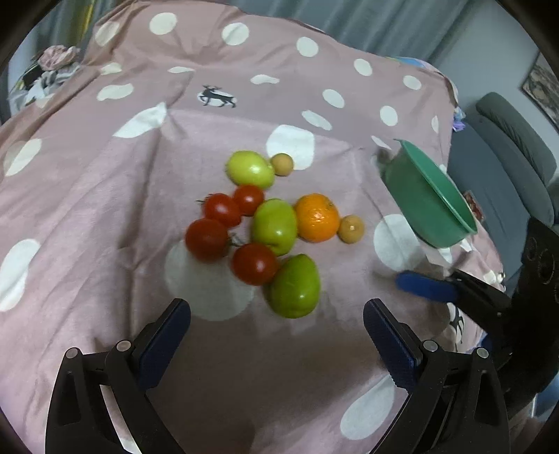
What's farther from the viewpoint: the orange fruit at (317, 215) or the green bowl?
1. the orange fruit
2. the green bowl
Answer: 2
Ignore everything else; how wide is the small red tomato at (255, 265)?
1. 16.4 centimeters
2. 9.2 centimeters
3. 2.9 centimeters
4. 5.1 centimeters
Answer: 3
